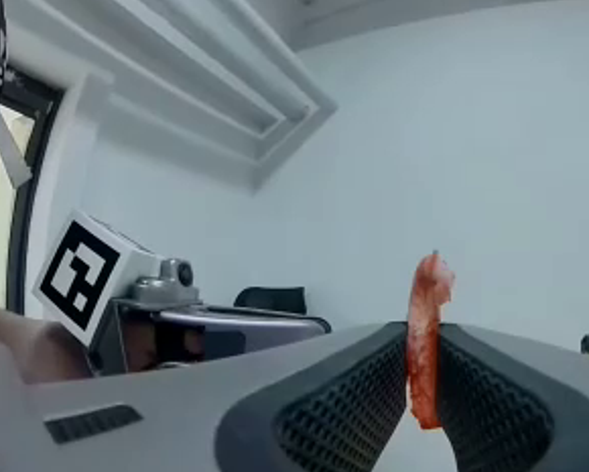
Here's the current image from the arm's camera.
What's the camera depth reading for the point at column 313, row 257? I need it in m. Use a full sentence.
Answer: Along the camera's viewing axis, the point at column 313, row 257 is 1.60 metres out.
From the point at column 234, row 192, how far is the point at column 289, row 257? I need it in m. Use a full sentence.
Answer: A straight line from the point at column 234, row 192 to the point at column 289, row 257 would be 0.47 metres long.
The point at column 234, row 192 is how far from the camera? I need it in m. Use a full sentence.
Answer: The distance between the lens and the point at column 234, row 192 is 1.79 metres.
